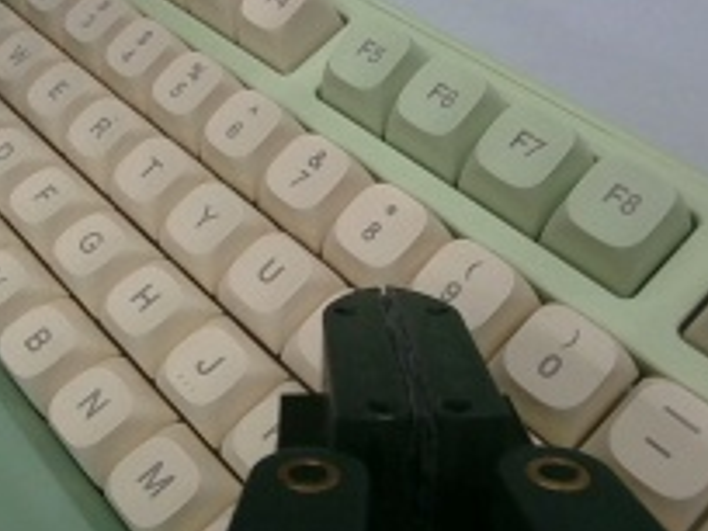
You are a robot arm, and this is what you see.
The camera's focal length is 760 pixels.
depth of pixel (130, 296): 0.137m.
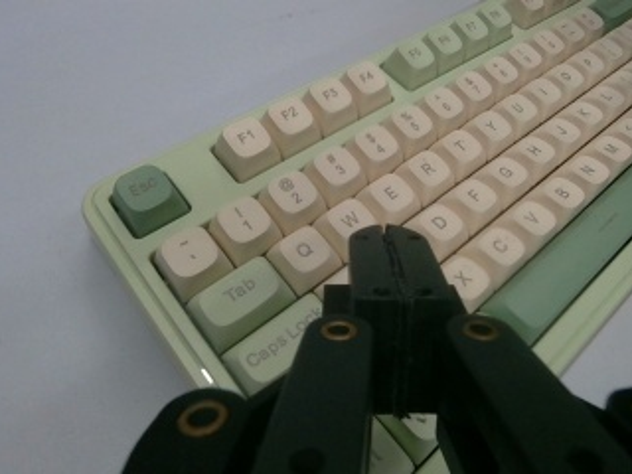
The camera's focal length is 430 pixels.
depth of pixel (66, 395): 0.139m.
